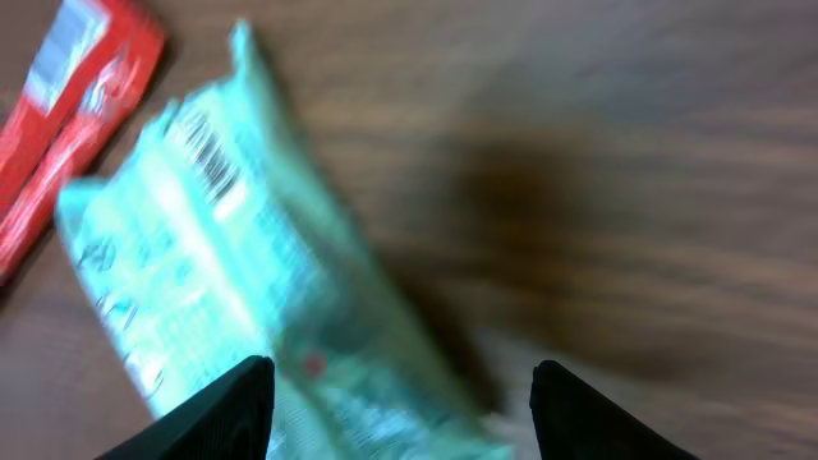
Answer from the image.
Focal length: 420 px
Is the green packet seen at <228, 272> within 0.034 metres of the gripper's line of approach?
no
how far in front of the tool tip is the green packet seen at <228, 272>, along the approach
0.015 metres
